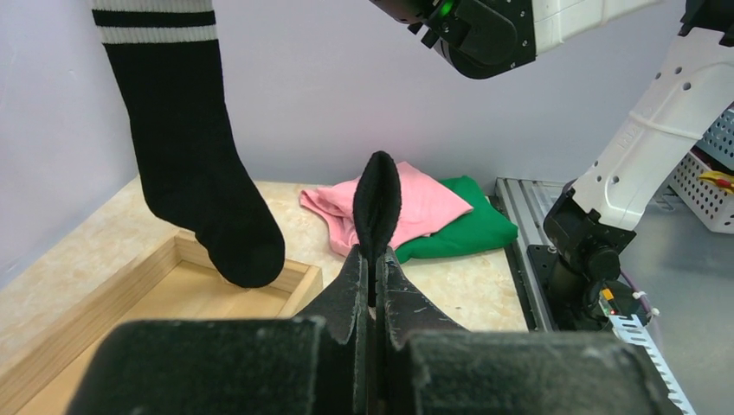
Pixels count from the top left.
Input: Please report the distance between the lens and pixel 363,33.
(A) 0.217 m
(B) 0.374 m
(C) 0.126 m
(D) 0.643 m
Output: D
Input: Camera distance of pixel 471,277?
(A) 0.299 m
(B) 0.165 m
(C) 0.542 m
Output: C
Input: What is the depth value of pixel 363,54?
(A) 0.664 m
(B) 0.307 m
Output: A
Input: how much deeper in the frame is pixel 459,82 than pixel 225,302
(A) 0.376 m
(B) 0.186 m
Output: B
